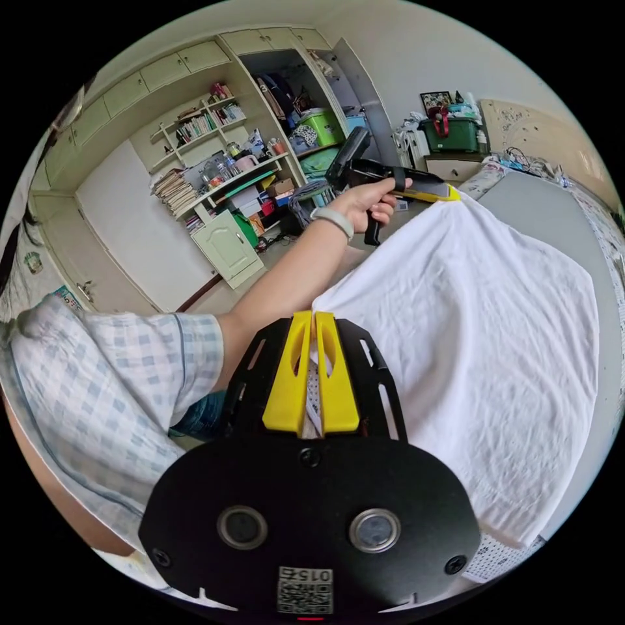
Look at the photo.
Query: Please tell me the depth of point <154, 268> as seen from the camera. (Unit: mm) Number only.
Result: 1760
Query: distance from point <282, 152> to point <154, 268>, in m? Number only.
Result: 2.05
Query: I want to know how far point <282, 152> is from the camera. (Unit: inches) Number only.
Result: 58
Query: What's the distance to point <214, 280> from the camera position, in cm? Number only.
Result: 238
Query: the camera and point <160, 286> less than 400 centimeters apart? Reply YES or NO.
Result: YES
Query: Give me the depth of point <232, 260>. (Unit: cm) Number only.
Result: 176
